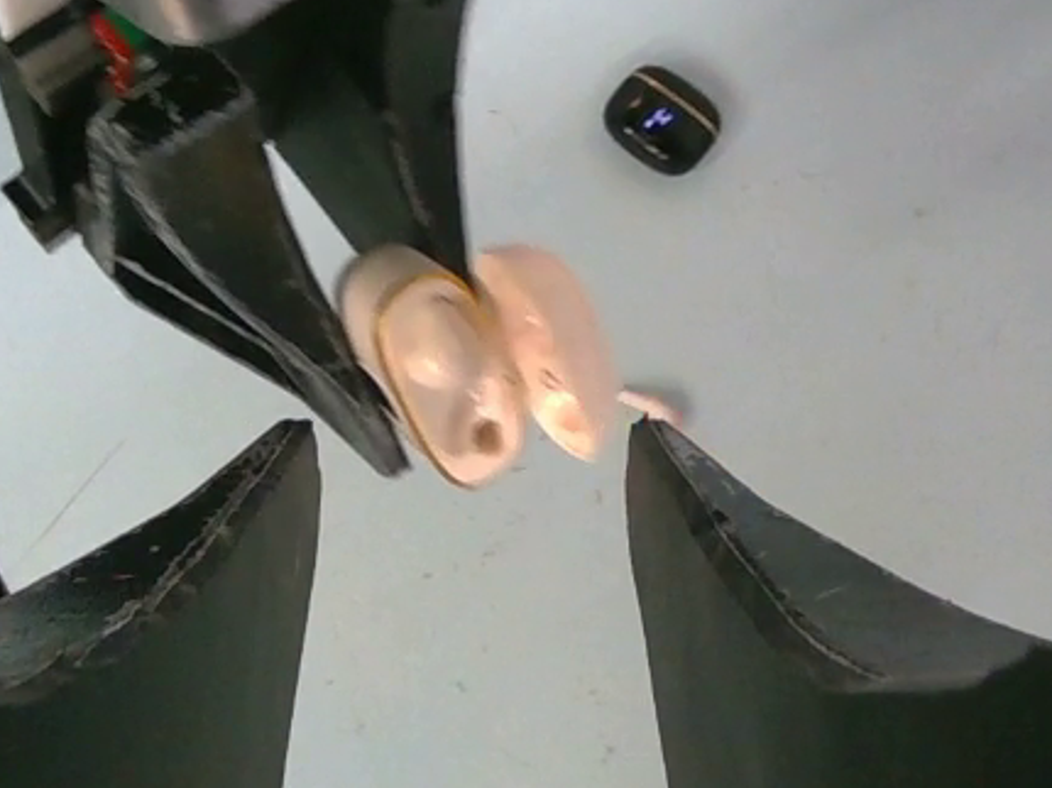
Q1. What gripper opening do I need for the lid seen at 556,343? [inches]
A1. From the image, the width of the lid seen at 556,343 is estimated at 0.7 in.

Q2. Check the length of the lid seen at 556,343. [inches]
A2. Tip to tip, the lid seen at 556,343 measures about 1.8 in.

